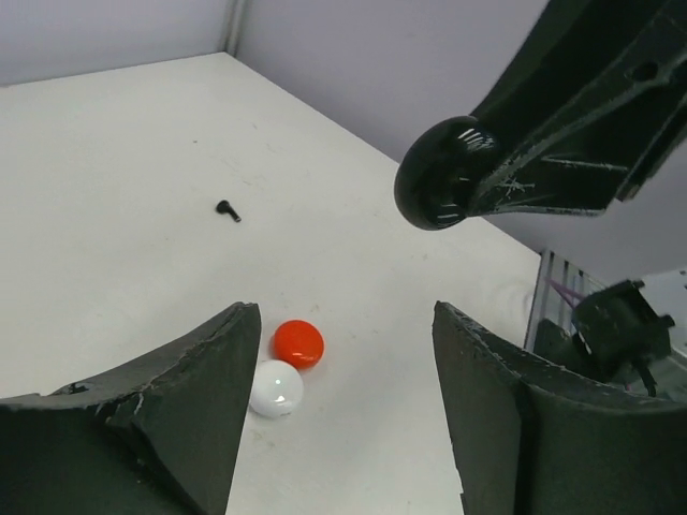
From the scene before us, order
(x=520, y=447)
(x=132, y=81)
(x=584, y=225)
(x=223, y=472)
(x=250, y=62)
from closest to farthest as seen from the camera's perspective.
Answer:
(x=520, y=447)
(x=223, y=472)
(x=132, y=81)
(x=584, y=225)
(x=250, y=62)

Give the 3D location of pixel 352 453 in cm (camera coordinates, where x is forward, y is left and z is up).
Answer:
(35.4, -0.7, -16.2)

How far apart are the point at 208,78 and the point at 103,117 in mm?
231

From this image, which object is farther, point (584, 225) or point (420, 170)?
point (584, 225)

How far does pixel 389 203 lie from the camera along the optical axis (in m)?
0.653

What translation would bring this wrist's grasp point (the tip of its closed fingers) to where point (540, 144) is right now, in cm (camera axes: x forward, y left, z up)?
(1.3, -7.6, 6.4)

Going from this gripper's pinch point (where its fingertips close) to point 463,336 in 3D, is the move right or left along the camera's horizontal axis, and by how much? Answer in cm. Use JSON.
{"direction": "right", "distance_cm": 3.1}

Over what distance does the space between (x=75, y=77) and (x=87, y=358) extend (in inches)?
17.53

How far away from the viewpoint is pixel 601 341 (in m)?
0.426

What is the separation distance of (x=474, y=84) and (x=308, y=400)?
1.868ft

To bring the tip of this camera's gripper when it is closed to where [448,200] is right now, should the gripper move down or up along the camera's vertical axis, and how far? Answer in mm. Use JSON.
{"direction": "up", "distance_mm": 42}

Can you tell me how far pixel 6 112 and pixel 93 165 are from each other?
0.120 m

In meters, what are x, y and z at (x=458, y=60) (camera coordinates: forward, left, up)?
(0.675, -0.185, 0.325)

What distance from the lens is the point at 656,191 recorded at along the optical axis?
0.646 metres

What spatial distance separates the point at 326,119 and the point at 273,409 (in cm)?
57.5

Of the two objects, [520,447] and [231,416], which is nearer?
[520,447]

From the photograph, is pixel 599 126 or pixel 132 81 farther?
pixel 132 81

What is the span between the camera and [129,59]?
65.9cm

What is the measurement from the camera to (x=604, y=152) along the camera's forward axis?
18.3 cm

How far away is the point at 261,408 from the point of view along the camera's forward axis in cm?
34.8

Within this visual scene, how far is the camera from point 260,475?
315 millimetres

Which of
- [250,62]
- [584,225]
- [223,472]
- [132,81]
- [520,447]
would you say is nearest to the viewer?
[520,447]

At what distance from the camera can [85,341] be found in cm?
33.3

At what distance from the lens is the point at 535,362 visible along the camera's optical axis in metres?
0.092

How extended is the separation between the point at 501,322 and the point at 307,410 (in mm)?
310

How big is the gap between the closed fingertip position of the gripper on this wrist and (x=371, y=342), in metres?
0.306

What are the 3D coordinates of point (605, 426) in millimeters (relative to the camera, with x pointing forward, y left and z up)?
(49, -31, -19)
